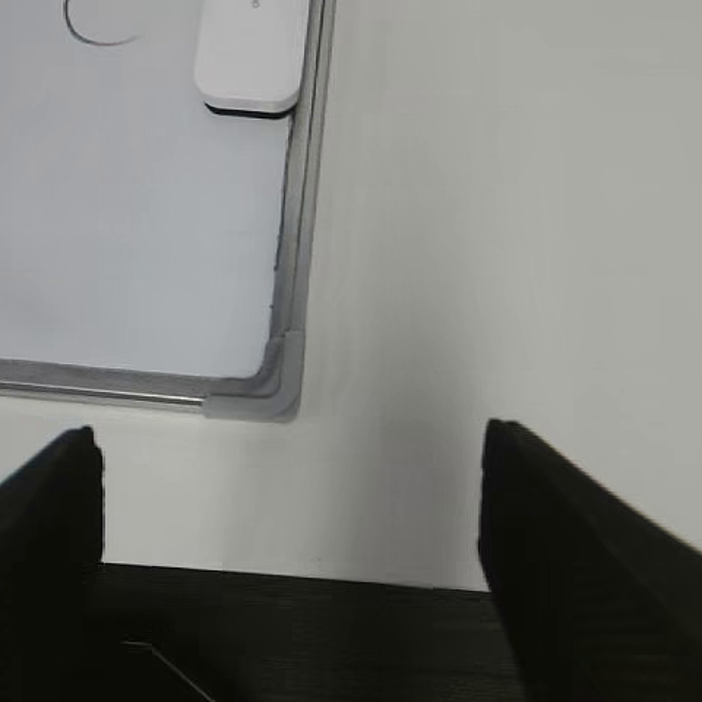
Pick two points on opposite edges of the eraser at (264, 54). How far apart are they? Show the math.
Physical span ≈ 6.2 cm
Endpoints: (197, 47), (303, 59)
Span in pixels = √((303 - 197)² + (59 - 47)²) = 107 px
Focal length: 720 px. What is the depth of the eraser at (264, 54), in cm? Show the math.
Distance from the camera = focal length × physical span / span in pixels = 720 × 6.2 / 107 = 41.7 cm
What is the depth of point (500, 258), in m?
0.40
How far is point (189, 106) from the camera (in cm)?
42.6
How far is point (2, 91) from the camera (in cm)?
42.9
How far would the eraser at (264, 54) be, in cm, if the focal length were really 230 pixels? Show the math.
Distance from the camera = focal length × physical span / span in pixels = 230 × 6.2 / 107 = 13.3 cm
